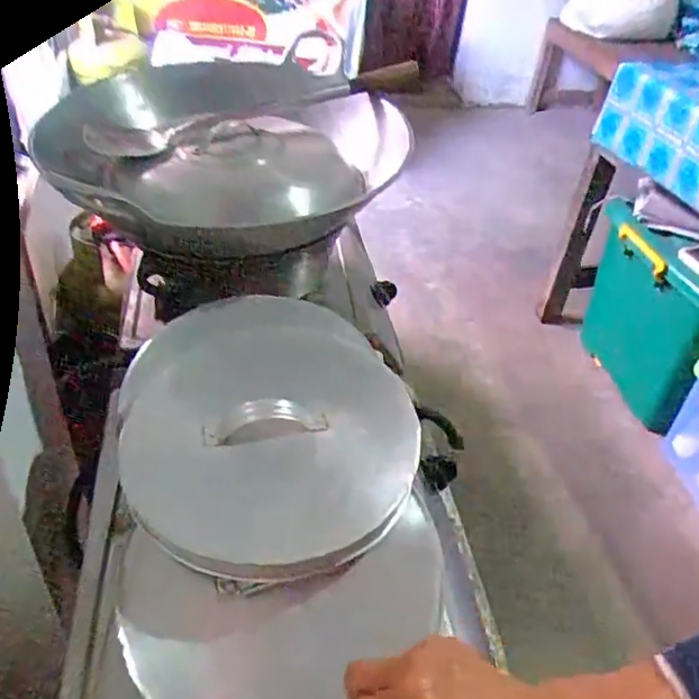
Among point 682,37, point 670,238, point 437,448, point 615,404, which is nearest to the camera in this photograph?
point 437,448

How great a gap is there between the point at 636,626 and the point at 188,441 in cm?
107.3

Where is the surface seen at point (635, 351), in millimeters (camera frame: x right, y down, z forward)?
(702, 4, 1571)

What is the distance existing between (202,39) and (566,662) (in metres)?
2.134

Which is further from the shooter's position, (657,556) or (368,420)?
(657,556)

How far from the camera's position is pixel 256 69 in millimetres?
880

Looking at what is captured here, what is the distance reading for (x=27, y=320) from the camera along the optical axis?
646 mm

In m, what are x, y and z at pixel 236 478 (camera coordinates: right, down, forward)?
(-0.094, 0.107, 0.534)

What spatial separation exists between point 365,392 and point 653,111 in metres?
1.017

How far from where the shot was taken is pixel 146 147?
75.8cm

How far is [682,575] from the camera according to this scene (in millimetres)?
1295

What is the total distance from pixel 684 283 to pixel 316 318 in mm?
954

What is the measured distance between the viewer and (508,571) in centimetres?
126.1

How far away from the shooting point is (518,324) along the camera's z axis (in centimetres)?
179.7

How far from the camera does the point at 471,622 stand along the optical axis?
630mm

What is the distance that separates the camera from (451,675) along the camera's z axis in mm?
327

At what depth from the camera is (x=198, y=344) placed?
1.969 feet

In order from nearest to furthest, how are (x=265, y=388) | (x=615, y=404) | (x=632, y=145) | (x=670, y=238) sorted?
(x=265, y=388) → (x=632, y=145) → (x=670, y=238) → (x=615, y=404)

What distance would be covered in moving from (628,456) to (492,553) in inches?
16.45

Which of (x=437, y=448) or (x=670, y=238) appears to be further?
(x=670, y=238)

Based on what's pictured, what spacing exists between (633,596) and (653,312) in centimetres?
64.9

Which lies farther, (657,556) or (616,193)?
(616,193)

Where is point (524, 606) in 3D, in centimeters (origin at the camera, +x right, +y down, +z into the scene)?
(33.3, 49.0, 122.1)
